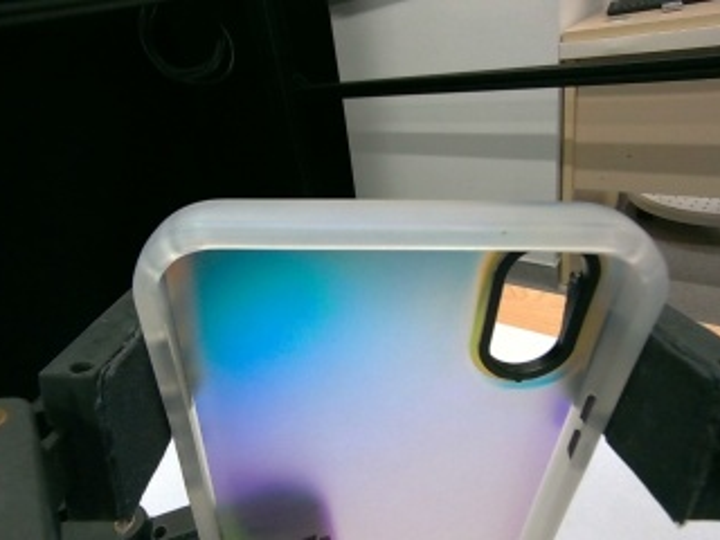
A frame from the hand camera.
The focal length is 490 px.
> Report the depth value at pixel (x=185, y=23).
Maybe 136 cm.
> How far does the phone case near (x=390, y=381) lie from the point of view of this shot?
Approximately 8 cm.
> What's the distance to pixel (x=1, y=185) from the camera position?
Somewhere near 107 cm.
